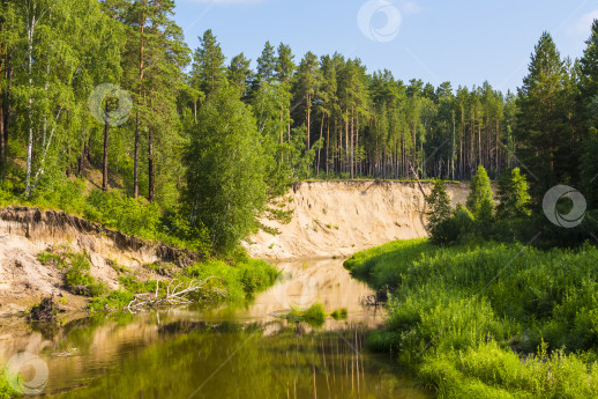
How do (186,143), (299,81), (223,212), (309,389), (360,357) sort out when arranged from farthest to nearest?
(299,81), (186,143), (223,212), (360,357), (309,389)

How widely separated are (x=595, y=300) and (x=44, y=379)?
600 inches

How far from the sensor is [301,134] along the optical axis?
7080 centimetres

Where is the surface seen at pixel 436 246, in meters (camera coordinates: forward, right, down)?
(40.99, 10.57, 3.63)

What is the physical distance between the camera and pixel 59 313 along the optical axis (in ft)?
85.0

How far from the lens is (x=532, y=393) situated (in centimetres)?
1153

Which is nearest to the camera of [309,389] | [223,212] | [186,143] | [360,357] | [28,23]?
[309,389]

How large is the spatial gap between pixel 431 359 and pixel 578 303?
15.7 feet

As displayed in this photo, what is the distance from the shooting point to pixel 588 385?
36.1 feet

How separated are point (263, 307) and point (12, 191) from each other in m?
14.1

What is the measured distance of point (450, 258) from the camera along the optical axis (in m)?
25.2

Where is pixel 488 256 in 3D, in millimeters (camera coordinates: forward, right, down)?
(22542, 8078, 2408)

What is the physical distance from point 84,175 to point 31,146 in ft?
51.9

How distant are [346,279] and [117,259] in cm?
1717

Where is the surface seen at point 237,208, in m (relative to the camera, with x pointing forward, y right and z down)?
(38.10, -4.10, 0.66)

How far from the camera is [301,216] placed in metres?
69.7

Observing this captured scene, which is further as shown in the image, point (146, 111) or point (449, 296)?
point (146, 111)

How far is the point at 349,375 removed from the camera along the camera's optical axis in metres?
15.3

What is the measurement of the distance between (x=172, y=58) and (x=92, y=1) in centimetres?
1446

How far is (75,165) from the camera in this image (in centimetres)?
4501

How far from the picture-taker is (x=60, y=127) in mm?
32124

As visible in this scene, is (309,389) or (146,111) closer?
(309,389)

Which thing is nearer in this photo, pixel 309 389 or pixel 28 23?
pixel 309 389
